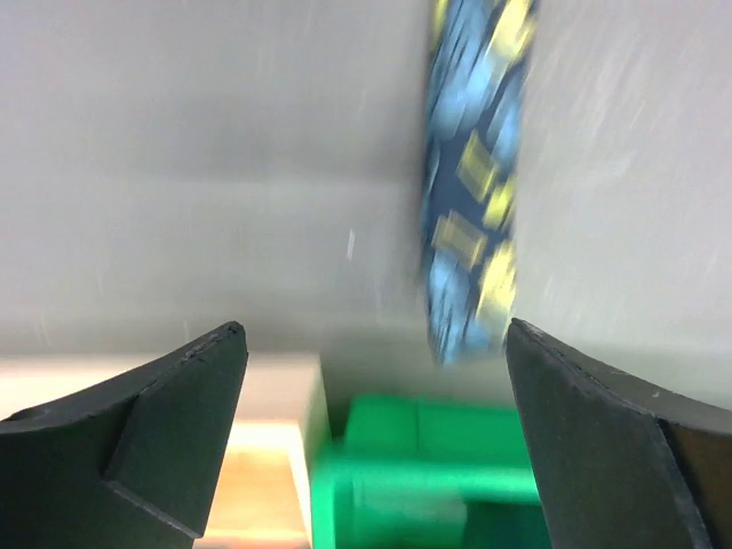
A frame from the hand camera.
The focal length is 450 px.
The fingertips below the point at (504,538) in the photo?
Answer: nope
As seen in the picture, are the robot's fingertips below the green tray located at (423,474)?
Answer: nope
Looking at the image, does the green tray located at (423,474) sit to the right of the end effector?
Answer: yep
